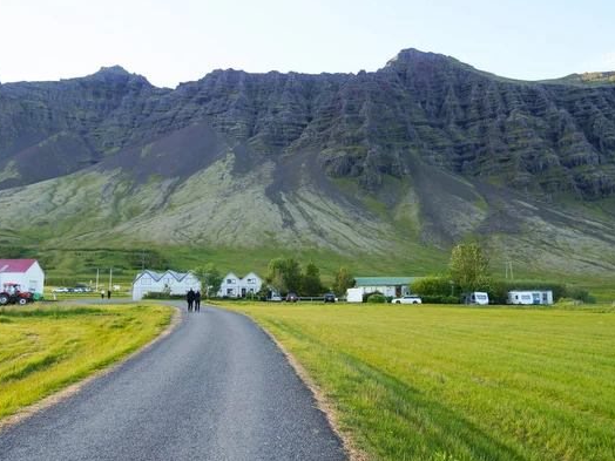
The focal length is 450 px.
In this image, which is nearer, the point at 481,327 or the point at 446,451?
the point at 446,451

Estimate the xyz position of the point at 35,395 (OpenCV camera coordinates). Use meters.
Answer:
(-6.64, 4.06, 11.09)

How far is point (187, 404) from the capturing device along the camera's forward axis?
10.2m

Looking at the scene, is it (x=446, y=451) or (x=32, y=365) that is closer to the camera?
(x=446, y=451)

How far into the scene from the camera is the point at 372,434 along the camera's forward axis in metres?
7.70

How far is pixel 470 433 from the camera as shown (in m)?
8.13

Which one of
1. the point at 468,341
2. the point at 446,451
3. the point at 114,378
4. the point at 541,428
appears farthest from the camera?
the point at 468,341

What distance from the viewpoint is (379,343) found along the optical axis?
847 inches

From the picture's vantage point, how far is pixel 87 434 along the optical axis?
808cm

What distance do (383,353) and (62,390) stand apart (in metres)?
11.3

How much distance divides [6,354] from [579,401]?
22.7 m

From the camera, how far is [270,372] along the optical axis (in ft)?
45.2

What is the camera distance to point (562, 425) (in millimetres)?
8682

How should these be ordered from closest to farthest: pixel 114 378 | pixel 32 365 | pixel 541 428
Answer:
pixel 541 428
pixel 114 378
pixel 32 365

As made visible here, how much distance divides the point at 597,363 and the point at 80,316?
40.5 m

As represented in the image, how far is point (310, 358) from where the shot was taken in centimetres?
1616

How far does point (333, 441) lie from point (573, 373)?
989 centimetres

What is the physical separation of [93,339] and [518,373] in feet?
72.4

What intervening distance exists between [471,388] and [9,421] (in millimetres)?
10541

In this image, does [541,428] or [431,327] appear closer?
[541,428]

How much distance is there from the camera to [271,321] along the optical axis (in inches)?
1299

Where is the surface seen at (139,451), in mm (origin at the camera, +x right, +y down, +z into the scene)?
(-2691, 3538, 7221)

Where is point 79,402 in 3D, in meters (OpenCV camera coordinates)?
(-5.29, 4.01, 10.49)
